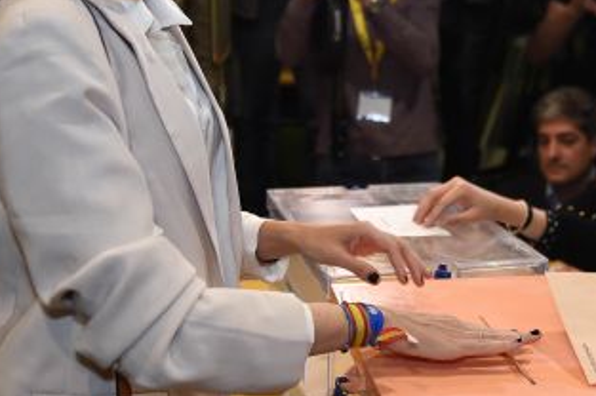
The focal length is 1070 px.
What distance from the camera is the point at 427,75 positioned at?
10.1 ft

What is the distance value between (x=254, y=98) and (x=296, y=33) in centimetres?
42

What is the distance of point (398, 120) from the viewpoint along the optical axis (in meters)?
3.06

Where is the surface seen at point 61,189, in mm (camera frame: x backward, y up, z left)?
(-926, 8, 199)

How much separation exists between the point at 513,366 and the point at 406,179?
2018mm

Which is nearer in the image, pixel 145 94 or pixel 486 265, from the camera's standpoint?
pixel 145 94

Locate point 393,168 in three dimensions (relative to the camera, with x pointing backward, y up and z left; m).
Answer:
(-3.10, 0.09, -0.28)

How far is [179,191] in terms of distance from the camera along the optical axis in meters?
1.06

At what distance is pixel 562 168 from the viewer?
304cm

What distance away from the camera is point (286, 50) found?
116 inches

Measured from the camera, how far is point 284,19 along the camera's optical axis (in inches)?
115

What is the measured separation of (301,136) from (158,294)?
3.11 meters

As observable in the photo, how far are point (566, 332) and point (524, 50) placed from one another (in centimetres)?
248

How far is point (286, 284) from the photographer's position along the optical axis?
1.81 meters

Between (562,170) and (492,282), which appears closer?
(492,282)

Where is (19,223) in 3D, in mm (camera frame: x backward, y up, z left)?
(-947, -21, 238)

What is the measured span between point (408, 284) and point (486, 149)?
97.2 inches

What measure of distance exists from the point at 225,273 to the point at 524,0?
7.99 feet

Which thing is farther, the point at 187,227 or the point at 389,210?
the point at 389,210

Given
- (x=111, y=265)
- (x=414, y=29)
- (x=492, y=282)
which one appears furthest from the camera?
(x=414, y=29)

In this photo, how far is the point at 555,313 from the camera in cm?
125

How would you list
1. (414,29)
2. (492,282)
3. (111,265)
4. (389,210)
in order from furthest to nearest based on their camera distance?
(414,29), (389,210), (492,282), (111,265)

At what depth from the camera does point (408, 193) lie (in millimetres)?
2020
